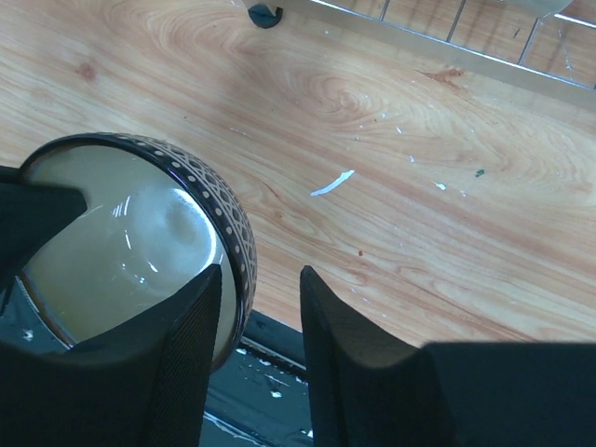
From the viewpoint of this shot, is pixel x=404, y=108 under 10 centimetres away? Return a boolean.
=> False
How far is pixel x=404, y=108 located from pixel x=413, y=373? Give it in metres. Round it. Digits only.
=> 0.25
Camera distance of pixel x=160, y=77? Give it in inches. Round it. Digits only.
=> 11
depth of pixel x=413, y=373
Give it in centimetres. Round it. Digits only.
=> 4
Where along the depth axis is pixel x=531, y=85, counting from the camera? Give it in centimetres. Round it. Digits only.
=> 26
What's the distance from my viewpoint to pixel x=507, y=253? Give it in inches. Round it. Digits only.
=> 11
